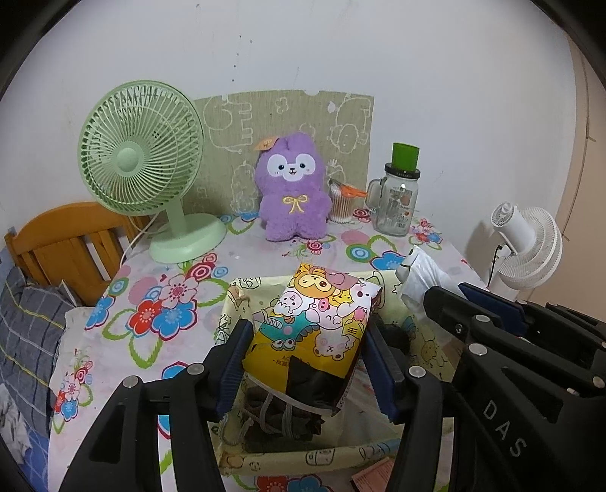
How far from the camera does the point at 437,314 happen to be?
0.108 meters

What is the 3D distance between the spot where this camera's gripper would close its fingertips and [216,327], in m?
0.192

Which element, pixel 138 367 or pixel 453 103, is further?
pixel 453 103

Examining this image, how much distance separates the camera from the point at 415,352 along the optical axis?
0.217m

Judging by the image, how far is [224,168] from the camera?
1.538 feet

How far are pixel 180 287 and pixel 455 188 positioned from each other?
72.2 cm

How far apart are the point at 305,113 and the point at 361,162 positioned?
172 millimetres

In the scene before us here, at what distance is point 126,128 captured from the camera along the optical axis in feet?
0.648

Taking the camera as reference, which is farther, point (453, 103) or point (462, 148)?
point (462, 148)

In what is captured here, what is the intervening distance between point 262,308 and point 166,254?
0.911ft

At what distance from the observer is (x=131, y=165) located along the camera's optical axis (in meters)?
0.227

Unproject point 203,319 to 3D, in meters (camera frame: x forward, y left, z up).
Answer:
(0.287, 0.136, -0.074)

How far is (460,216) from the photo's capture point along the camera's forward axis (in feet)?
2.007

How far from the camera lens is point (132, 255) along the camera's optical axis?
40.1 centimetres

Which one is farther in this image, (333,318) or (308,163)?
(308,163)

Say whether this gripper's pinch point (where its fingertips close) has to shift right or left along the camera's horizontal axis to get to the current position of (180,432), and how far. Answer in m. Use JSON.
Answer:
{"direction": "left", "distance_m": 0.033}

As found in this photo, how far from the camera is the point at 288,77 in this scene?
14.32 inches

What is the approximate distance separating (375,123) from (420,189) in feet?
0.725

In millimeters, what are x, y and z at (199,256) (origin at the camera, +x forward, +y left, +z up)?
(399, 195, 14)

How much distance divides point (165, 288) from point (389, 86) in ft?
1.988

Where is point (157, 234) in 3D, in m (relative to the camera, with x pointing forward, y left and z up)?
(0.426, 0.317, 0.065)

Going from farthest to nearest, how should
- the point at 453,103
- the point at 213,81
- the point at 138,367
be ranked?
the point at 453,103 > the point at 213,81 > the point at 138,367

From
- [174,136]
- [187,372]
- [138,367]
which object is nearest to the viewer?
[187,372]

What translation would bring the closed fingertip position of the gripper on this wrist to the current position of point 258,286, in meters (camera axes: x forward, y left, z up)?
(0.072, 0.041, 0.015)

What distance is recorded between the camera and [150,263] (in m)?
0.380

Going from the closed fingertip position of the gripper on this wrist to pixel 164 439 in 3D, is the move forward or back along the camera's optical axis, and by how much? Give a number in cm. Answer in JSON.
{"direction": "forward", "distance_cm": 2.2}

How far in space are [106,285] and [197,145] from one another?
0.644 meters
